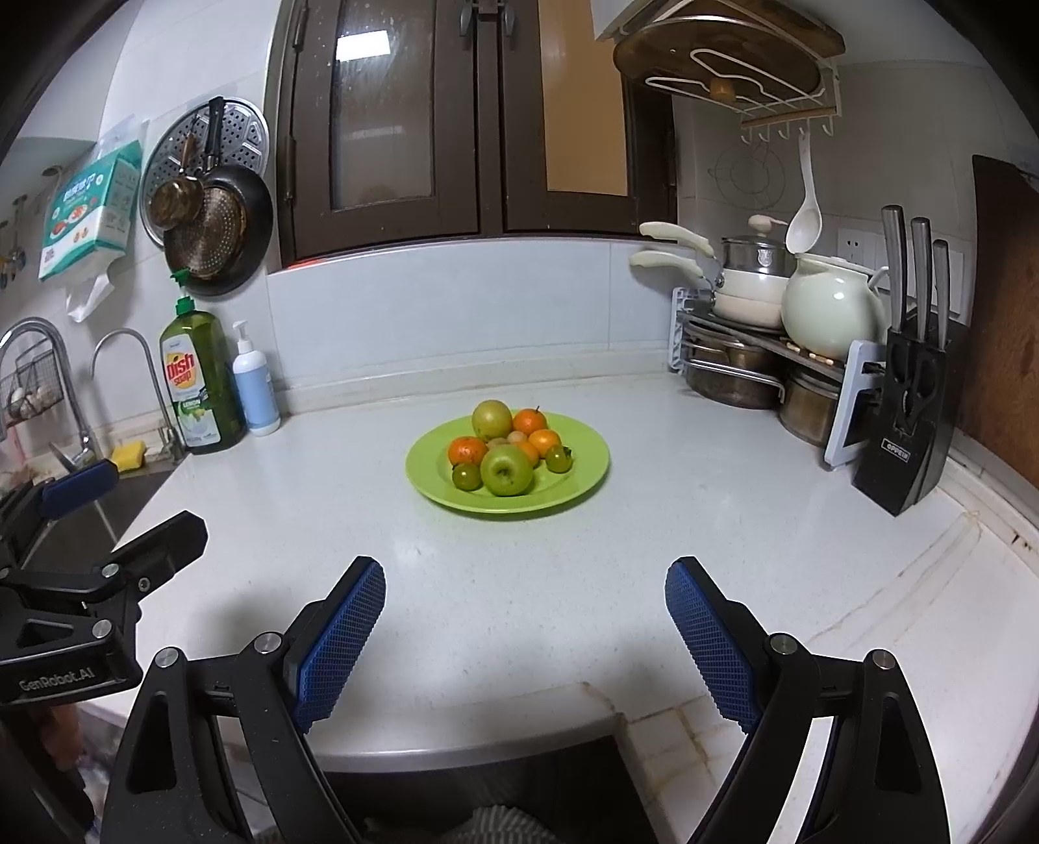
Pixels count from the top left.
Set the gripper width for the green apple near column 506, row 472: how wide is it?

0.046 m

